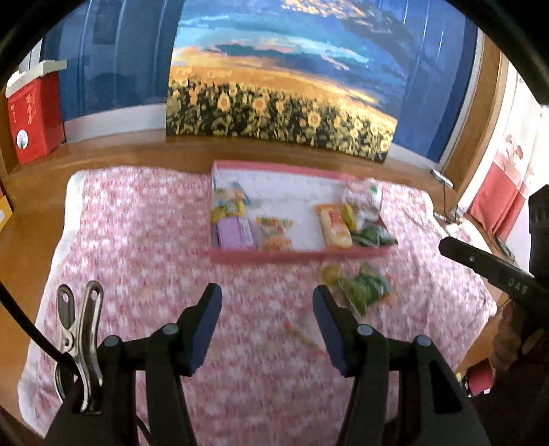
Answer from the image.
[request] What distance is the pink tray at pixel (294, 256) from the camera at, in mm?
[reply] Around 257 mm
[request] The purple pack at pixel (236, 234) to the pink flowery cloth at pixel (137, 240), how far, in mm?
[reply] Around 130 mm
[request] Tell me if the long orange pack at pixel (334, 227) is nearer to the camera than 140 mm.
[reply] No
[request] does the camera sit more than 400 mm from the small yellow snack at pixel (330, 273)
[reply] No
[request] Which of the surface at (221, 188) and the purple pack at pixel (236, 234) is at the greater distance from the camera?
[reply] The surface at (221, 188)
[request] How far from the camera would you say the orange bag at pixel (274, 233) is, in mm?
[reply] Around 270 mm
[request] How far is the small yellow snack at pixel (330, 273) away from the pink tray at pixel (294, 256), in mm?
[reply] Around 50 mm
